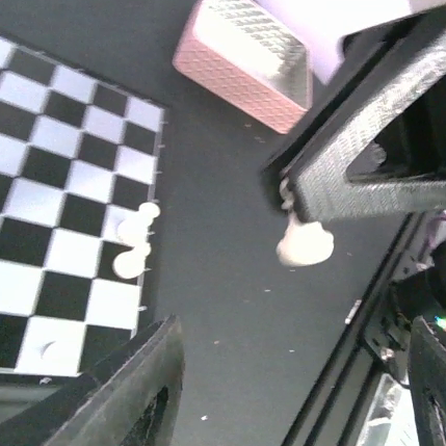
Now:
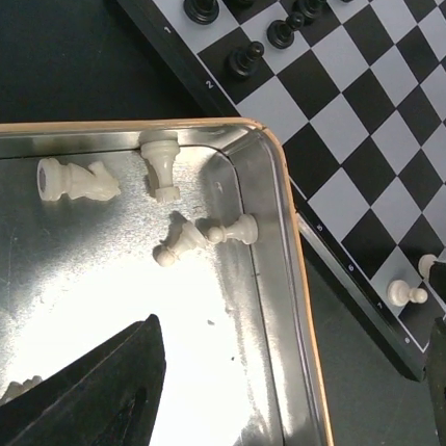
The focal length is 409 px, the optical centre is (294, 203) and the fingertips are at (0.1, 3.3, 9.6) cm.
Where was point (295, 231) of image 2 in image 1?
out of view
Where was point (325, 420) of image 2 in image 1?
out of view
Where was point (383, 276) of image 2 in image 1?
[30, 353]
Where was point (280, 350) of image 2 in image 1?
out of view
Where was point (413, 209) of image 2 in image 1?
[30, 273]
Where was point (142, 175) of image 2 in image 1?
out of view
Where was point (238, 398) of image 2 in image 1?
out of view
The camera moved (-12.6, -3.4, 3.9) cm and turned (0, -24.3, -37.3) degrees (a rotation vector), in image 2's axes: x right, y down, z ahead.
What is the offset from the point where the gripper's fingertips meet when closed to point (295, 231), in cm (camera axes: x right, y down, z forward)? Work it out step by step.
Same point in image 1: out of view, so can't triangulate
Estimated depth: about 17.3 cm
Right of the camera = (x - centre x) * depth / focal length = (295 - 294) * 17.3 / 409 = 0.0 cm
Down from the camera = (y - centre y) * depth / focal length = (231 - 203) * 17.3 / 409 = 1.2 cm
From the fingertips = (right, down, depth) - fingertips = (0.0, 1.2, 17.3) - (0.1, 3.3, 9.6) = (-0.1, -2.1, 7.7) cm
Between the fingers? no
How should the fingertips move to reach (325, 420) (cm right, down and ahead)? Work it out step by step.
Same point in image 1: out of view, so can't triangulate
Estimated depth: about 17.2 cm
Right of the camera = (x - centre x) * depth / focal length = (325 - 294) * 17.2 / 409 = 1.3 cm
Down from the camera = (y - centre y) * depth / focal length = (420 - 203) * 17.2 / 409 = 9.1 cm
From the fingertips = (right, down, depth) - fingertips = (1.3, 9.1, 17.2) - (0.1, 3.3, 9.6) = (1.2, 5.8, 7.6) cm
Between the fingers? no
